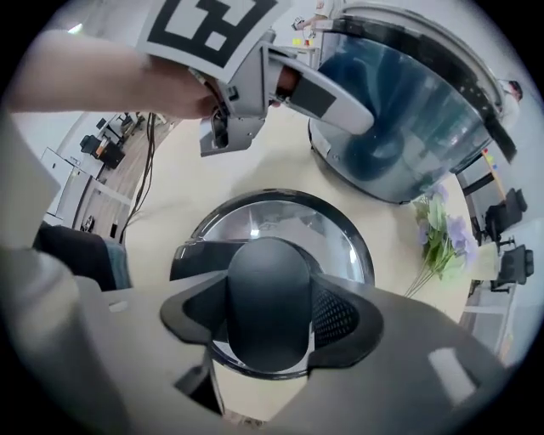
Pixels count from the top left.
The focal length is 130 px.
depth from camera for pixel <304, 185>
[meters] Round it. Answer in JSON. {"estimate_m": 0.21}
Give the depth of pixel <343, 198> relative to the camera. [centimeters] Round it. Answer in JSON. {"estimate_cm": 20}
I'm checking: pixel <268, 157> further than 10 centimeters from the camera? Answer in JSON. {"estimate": true}
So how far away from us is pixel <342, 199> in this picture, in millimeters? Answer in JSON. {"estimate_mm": 198}
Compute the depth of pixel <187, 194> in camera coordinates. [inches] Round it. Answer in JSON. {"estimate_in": 9}
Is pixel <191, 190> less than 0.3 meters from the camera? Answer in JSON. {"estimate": true}
